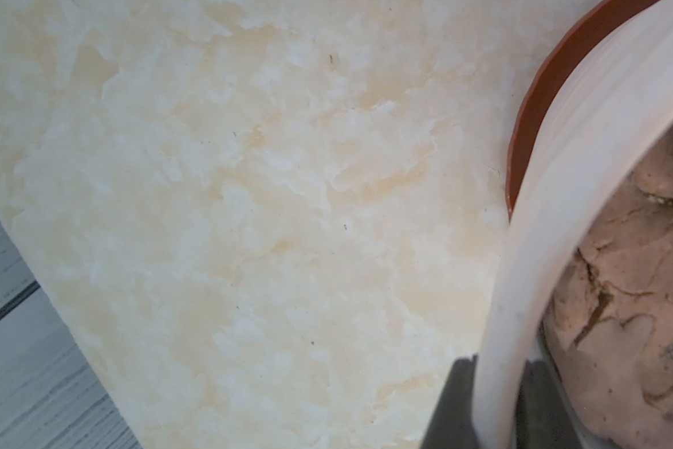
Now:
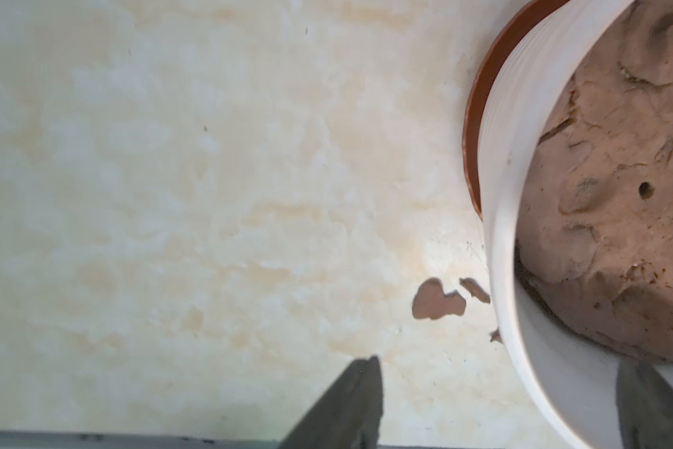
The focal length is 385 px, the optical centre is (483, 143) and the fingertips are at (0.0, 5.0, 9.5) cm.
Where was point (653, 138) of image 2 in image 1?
out of view
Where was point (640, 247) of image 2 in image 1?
out of view
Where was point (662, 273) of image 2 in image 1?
out of view
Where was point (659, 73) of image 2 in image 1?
out of view
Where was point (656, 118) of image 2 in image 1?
out of view
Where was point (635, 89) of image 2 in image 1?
out of view
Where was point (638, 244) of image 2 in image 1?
out of view
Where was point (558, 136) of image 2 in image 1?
[597, 326]
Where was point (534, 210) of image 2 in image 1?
[612, 417]
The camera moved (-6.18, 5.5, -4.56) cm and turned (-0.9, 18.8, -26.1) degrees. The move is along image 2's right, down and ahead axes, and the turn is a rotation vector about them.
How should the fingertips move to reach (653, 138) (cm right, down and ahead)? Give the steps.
In image 1: out of view, so can't triangulate
Depth ≈ 16.9 cm
Right of the camera = (x - centre x) · depth / focal length = (653 - 483) · 16.9 / 385 = 7.5 cm
Down from the camera = (y - centre y) · depth / focal length = (138 - 143) · 16.9 / 385 = -0.2 cm
Offset = (right, down, depth) - fingertips = (7.5, -0.2, 16.9) - (0.0, 5.0, 9.5) = (7.5, -5.2, 7.4) cm
Between the fingers? no
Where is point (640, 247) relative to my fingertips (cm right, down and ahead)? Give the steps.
In image 1: out of view, so can't triangulate
Depth ≈ 18.1 cm
Right of the camera ≈ 7.4 cm
Down from the camera ≈ 4.5 cm
Offset = (right, down, depth) - fingertips = (7.4, 4.5, 18.1) - (0.0, 5.0, 9.5) = (7.4, -0.5, 8.6) cm
Between the fingers? no
